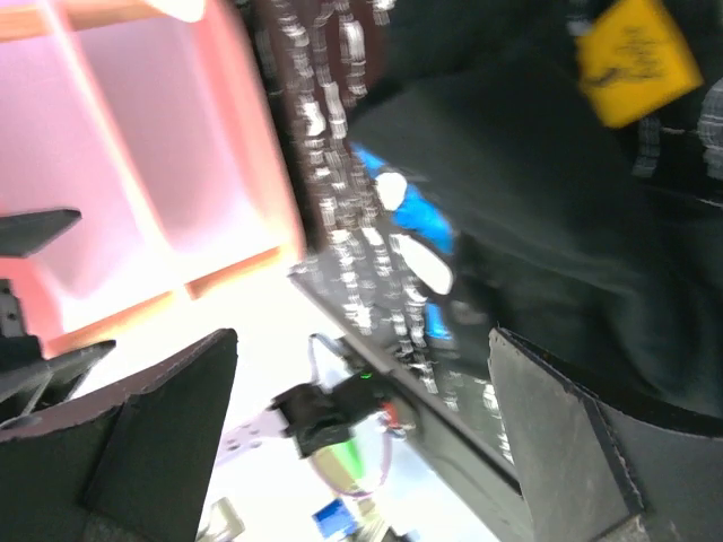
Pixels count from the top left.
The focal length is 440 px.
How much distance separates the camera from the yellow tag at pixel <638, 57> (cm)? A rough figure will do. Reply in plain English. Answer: The distance between the lens and the yellow tag at pixel <638, 57> is 18 centimeters.
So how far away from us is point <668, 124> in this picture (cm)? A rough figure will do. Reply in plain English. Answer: Point <668, 124> sits 18 centimeters from the camera.
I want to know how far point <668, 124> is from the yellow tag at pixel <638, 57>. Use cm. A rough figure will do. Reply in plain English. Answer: Point <668, 124> and the yellow tag at pixel <638, 57> are 3 centimeters apart.
